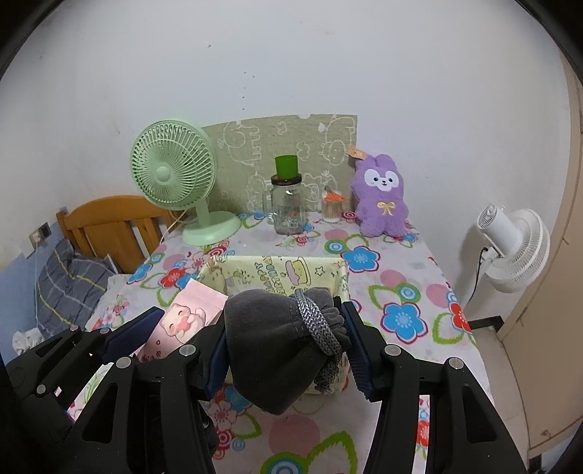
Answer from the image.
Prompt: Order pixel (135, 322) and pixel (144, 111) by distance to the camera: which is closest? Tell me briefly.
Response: Pixel (135, 322), it seems.

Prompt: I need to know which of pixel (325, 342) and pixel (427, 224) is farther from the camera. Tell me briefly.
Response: Looks like pixel (427, 224).

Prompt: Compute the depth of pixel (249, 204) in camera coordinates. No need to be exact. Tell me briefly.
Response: Looks like 67 cm.

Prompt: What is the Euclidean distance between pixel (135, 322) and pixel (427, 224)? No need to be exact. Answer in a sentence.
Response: I get 76 cm.

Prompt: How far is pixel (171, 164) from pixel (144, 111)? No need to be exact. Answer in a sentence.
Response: That's roughly 37 cm.

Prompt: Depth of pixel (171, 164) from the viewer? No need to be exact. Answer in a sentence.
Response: Its depth is about 38 cm.

